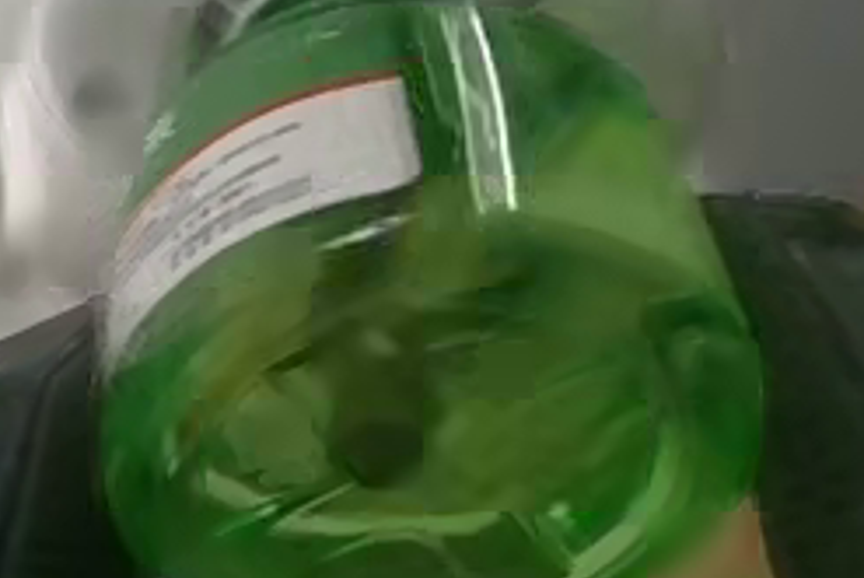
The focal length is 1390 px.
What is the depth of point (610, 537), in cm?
9.1
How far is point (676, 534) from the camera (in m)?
0.091
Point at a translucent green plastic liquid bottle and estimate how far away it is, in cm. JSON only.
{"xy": [432, 369], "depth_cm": 8.3}
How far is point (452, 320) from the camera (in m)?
0.081
